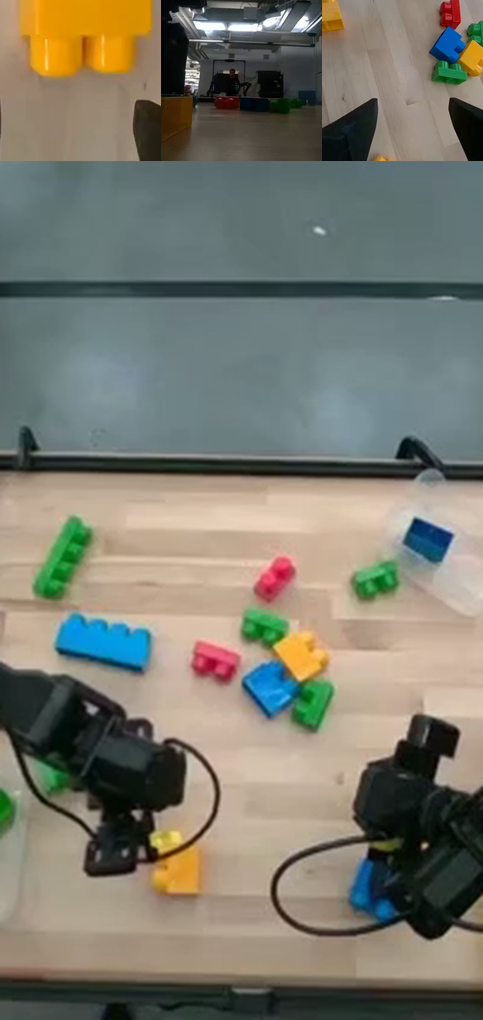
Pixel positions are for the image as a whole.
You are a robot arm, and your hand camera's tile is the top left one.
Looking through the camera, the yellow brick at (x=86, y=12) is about 7 inches away.
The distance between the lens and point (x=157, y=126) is 4 inches.
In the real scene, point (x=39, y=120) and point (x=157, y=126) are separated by 5 inches, point to point.
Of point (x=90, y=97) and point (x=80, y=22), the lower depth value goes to point (x=80, y=22).
